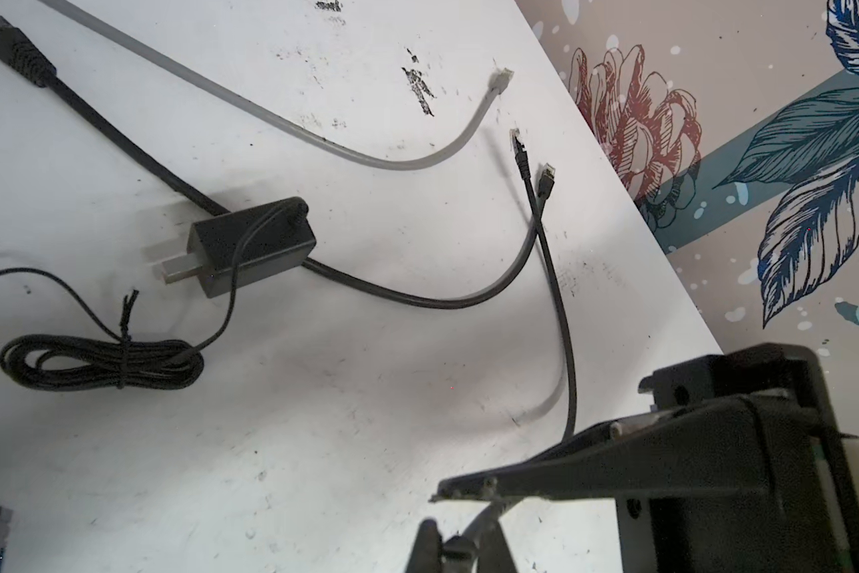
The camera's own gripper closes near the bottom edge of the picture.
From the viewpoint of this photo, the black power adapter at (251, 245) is 20.5 centimetres away.
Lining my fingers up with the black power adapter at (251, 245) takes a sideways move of 9.1 centimetres left.
